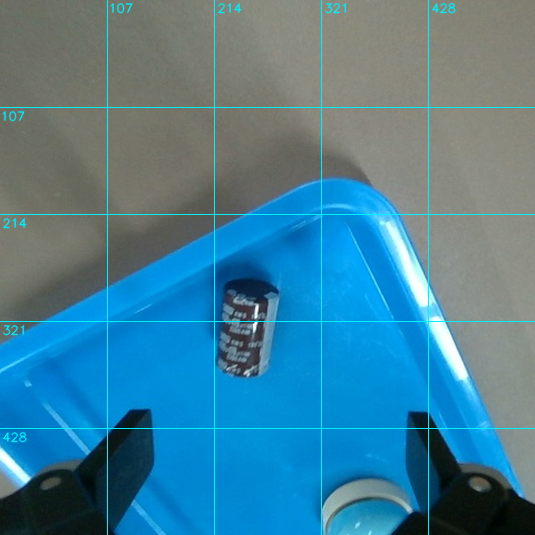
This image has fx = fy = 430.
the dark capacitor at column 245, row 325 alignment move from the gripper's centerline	Left 0.8 inches; up 1.2 inches.
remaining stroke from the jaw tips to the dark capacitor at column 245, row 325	2.2 inches.
